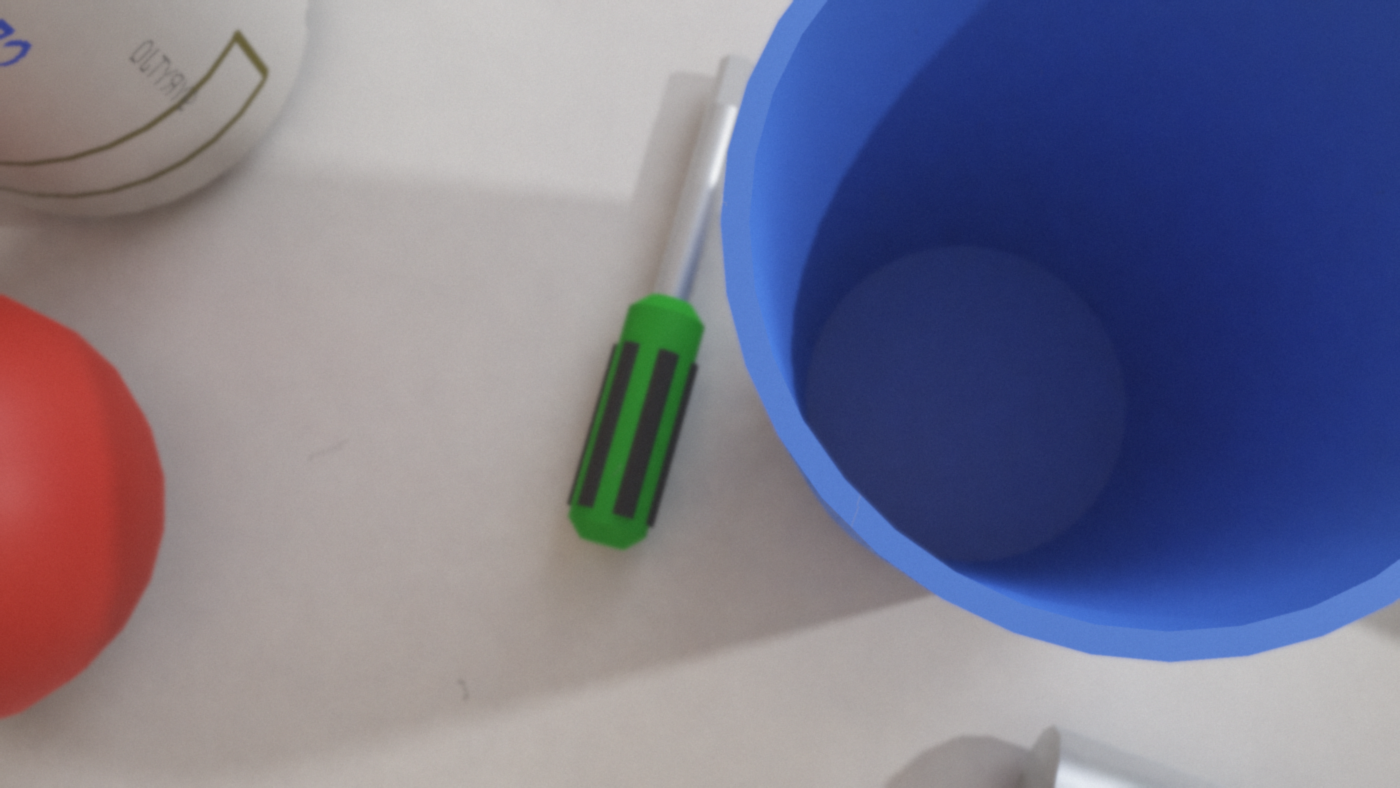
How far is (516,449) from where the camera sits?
259mm

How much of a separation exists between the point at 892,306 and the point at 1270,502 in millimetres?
87

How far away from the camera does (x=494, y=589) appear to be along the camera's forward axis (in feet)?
0.836

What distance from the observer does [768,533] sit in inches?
10.10

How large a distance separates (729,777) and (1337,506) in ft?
0.387

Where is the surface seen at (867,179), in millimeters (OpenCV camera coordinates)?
(25, -32, 217)

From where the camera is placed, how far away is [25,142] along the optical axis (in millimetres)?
224

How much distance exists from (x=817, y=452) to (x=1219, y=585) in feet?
0.183

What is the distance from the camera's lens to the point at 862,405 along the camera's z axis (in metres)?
0.256

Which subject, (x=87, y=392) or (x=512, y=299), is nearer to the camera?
(x=87, y=392)

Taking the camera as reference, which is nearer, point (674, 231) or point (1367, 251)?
point (1367, 251)

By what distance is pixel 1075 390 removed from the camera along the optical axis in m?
0.257

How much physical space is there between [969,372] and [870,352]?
0.059 ft

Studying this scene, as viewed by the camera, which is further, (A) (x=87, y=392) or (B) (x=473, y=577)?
(B) (x=473, y=577)

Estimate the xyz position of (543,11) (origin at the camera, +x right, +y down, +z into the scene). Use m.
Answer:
(-0.029, -0.072, 0.274)

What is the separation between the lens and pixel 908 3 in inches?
6.84

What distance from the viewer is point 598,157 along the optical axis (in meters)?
0.269

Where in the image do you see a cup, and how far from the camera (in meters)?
[1086, 305], 0.260 meters
